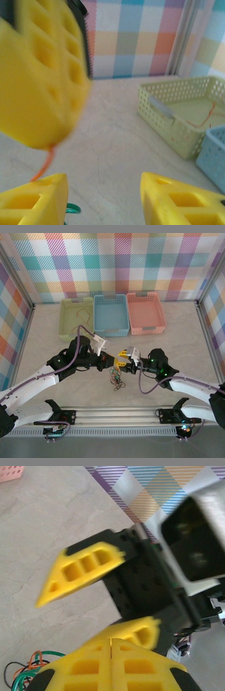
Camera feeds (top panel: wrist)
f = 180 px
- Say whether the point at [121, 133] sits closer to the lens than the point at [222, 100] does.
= Yes.
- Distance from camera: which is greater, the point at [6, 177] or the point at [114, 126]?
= point at [114, 126]
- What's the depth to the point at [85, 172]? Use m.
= 0.334
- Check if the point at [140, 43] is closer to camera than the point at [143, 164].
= No.
